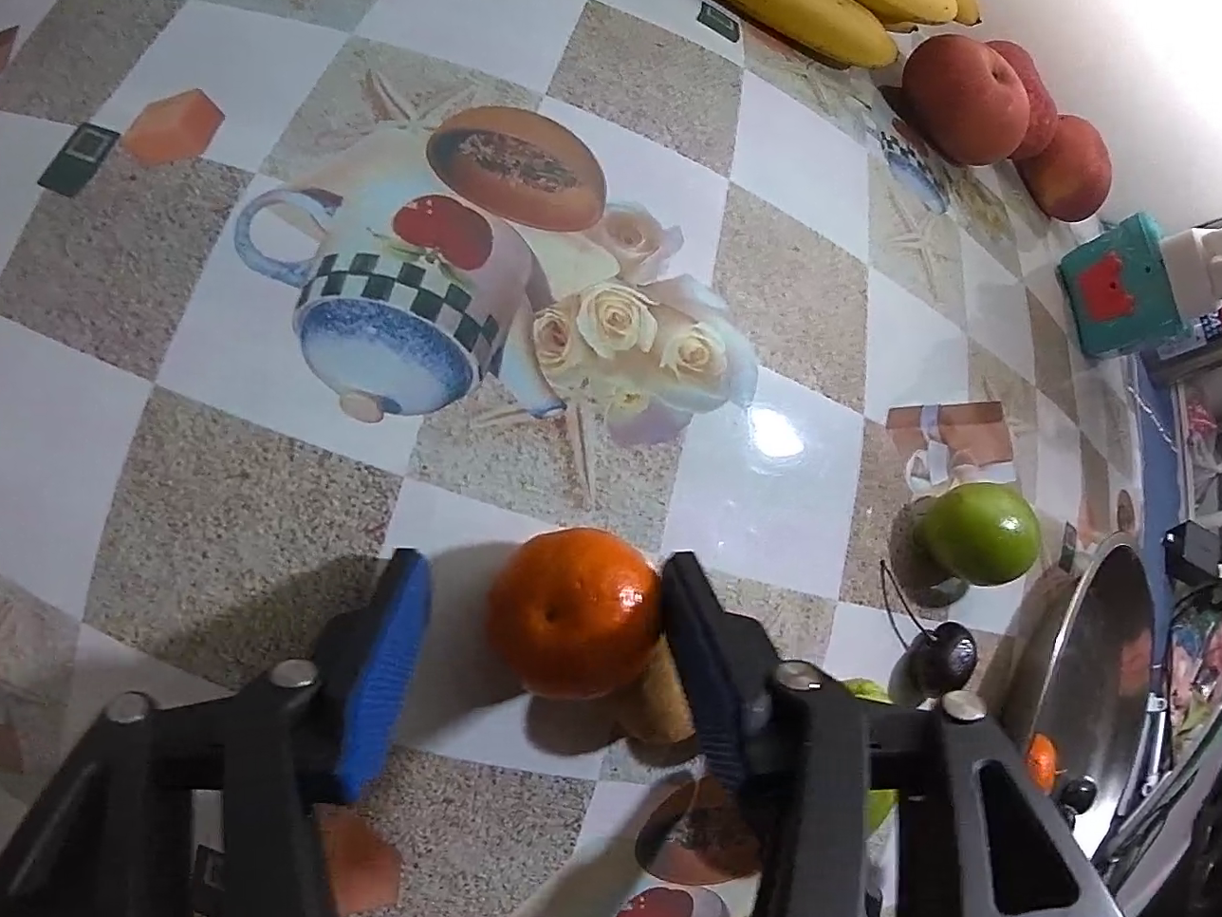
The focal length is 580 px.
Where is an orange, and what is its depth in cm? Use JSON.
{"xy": [573, 608], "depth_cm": 10.5}
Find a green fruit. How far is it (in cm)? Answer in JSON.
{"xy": [979, 531], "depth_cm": 14.8}
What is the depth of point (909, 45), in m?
0.26
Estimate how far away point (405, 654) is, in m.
0.10
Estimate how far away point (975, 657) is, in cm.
14.8
